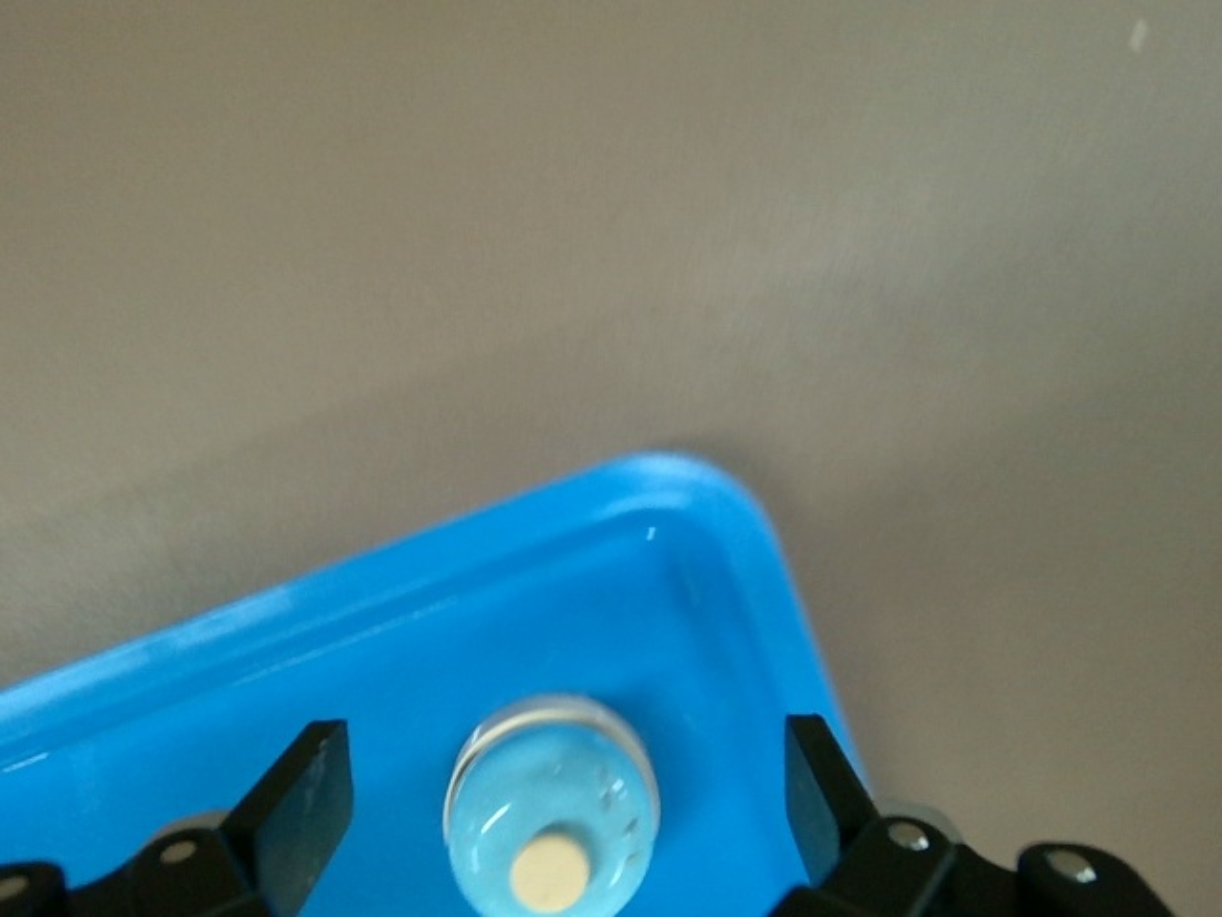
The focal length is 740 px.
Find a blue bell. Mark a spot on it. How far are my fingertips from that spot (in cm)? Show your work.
Where the fingertips would meet: at (566, 730), depth: about 16.4 cm
Blue bell: at (556, 788), depth: about 19.7 cm
Ahead = object depth - fingertip depth = 19.7 - 16.4 = 3.3 cm
Right of the fingertips: about -0.5 cm
Down from the fingertips: about 2.8 cm
Distance = sqrt(ahead^2 + right^2 + down^2) = sqrt(3.3^2 + (-0.5)^2 + 2.8^2) = 4.4 cm
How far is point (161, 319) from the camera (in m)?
0.221
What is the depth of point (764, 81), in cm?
23.2
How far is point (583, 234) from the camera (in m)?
0.229
